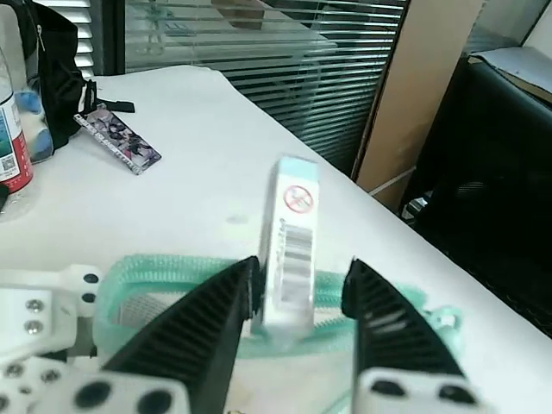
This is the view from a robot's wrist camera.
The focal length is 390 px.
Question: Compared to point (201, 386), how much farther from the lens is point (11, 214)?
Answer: 310 millimeters.

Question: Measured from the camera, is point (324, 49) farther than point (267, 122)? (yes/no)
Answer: Yes.

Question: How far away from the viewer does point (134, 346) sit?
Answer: 91 millimeters.

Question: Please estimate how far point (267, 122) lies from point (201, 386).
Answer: 620 millimeters.

